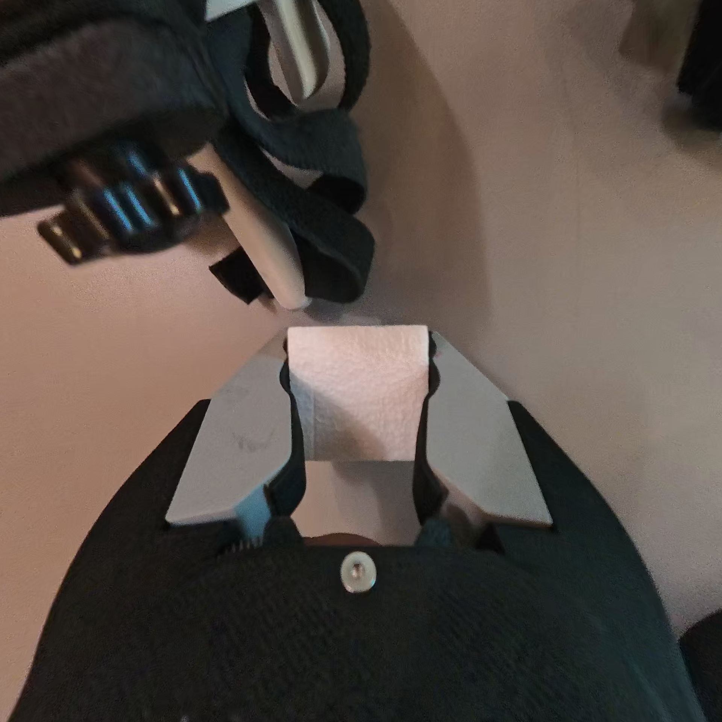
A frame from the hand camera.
Quick one: depth of the point at (430, 540) in cm?
5.7

Say the depth of the point at (689, 146). (in cm)
14.2

Report the depth value at the point at (384, 306). (in cm)
15.3

Compare the depth of the point at (375, 352) and the point at (613, 117); which is closer to the camera?
point at (375, 352)

Range to the point at (508, 61) in cm?
13.9

Range to the point at (211, 335) in cm?
15.6

What distance is there between the point at (430, 540) and the point at (211, 335) in cm?
14.2

